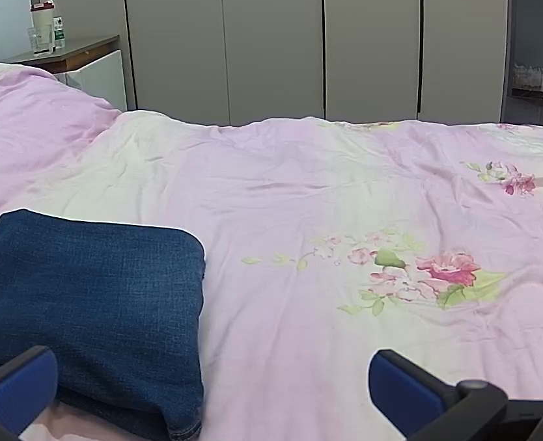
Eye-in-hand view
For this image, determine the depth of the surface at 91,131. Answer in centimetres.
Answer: 97.9 centimeters
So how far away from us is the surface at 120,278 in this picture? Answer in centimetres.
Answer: 47.6 centimeters
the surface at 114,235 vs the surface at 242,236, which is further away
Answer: the surface at 242,236
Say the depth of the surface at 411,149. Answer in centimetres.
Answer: 88.1 centimeters
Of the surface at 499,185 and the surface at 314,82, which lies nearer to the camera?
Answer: the surface at 499,185
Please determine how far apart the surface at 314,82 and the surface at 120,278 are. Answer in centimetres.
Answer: 171.7 centimeters
